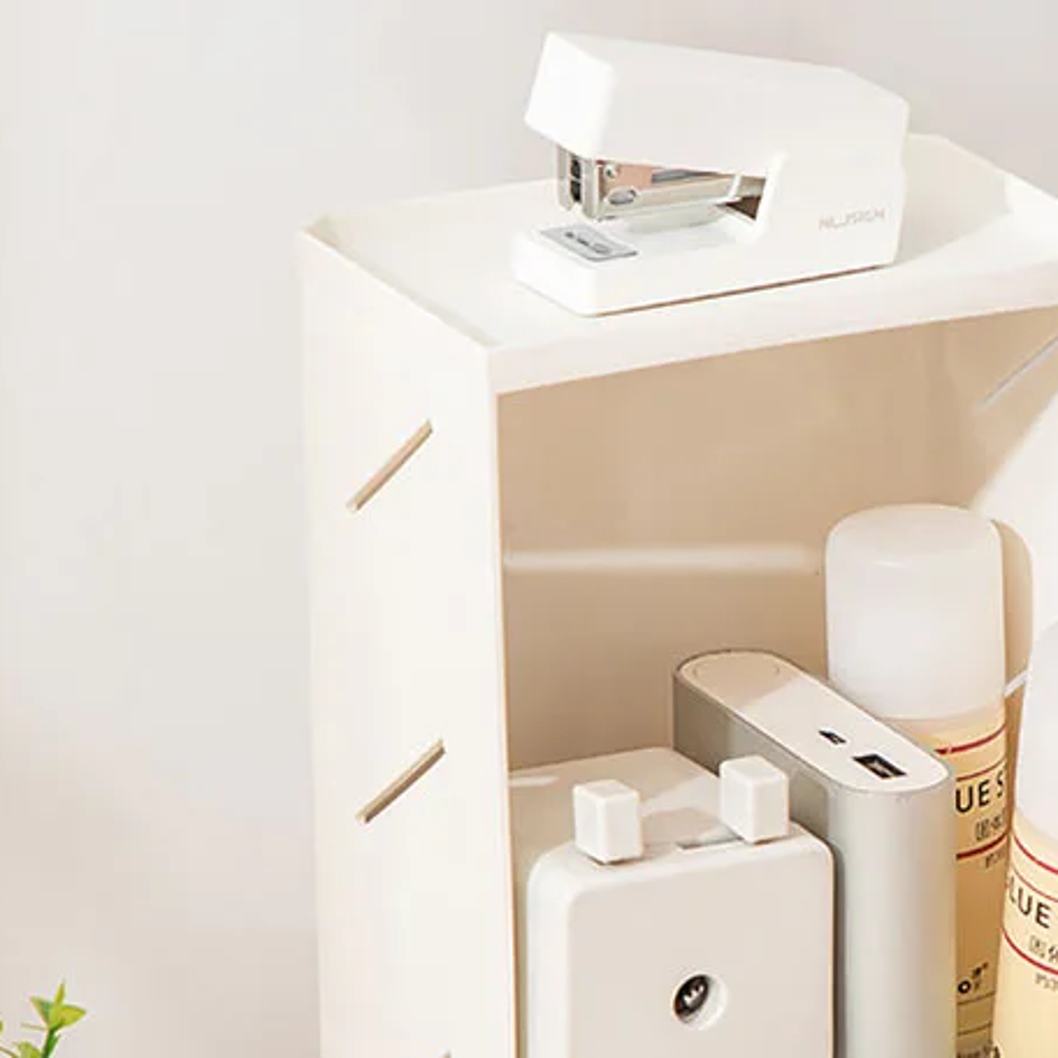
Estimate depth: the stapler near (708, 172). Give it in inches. 31.4 in.
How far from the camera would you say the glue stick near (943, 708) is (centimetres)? 83.3 cm.
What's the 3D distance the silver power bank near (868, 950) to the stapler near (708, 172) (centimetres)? 13.6 cm.
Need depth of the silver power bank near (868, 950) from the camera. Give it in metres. 0.813 m.
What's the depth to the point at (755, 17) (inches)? 36.3 in.
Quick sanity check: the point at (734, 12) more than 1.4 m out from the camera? No.
